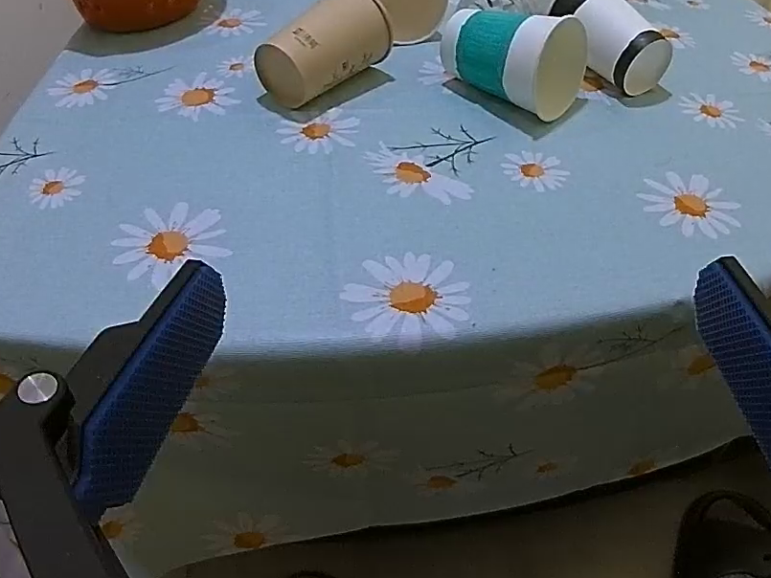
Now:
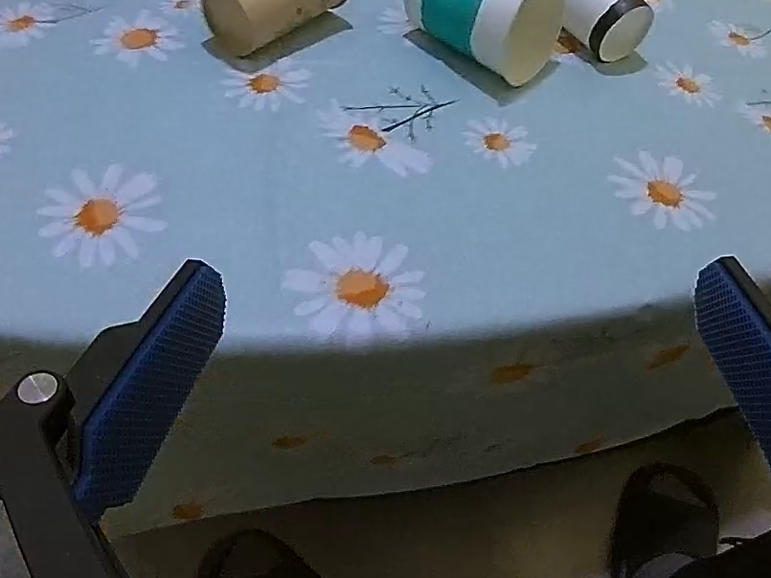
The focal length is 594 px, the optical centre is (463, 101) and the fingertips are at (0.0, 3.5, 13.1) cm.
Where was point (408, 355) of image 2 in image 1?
[456, 354]
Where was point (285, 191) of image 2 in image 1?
[340, 220]
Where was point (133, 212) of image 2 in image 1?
[200, 242]
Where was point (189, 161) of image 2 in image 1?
[250, 197]
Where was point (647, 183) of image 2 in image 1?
[674, 198]
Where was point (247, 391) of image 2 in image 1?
[302, 400]
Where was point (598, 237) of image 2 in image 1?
[629, 246]
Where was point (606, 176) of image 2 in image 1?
[636, 194]
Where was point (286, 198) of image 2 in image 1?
[341, 225]
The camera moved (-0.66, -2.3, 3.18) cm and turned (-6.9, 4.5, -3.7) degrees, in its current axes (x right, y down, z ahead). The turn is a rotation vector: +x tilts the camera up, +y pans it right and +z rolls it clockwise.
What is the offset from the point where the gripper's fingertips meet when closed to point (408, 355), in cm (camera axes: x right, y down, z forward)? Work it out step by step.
In image 1: (456, 354)
Lens distortion: noticeable, but triangulation still works here
Corrected for the turn = (456, 354) rotated by (6.9, -4.5, 3.7) degrees = (397, 272)
Disparity in y = 272 − 355 = -83 px
Pixels from centre = 272 − 101 = 171 px
Depth = (focal length × move down − pixels from centre × move ahead) ÷ disparity = (594 × (-2.3) − 171 × 3.18) ÷ (-83) = (-1366.2 − 543.78) ÷ (-83) = -1909.98 ÷ (-83) = 23.0 cm
Right of the camera ≈ -2.3 cm
Down from the camera ≈ 10.5 cm
From the fingertips = (right, down, depth) − fingertips = (-2.3, 10.5, 23.0) − (0.0, 3.5, 13.1) = (-2.3, 7.0, 9.9) cm
Between the fingers? no
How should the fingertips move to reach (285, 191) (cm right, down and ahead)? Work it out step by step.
In image 1: (340, 220)
Lens distortion: small
Corrected for the turn = (340, 220) rotated by (6.9, -4.5, 3.7) degrees = (288, 139)
Disparity in y = 139 − 191 = -52 px
Pixels from centre = 139 − 101 = 38 px
Depth = (focal length × move down − pixels from centre × move ahead) ÷ disparity = (594 × (-2.3) − 38 × 3.18) ÷ (-52) = (-1366.2 − 120.84) ÷ (-52) = -1487.04 ÷ (-52) = 28.6 cm
Right of the camera ≈ -8.9 cm
Down from the camera ≈ 4.5 cm
From the fingertips = (right, down, depth) − fingertips = (-8.9, 4.5, 28.6) − (0.0, 3.5, 13.1) = (-8.9, 1.0, 15.5) cm
Between the fingers? no
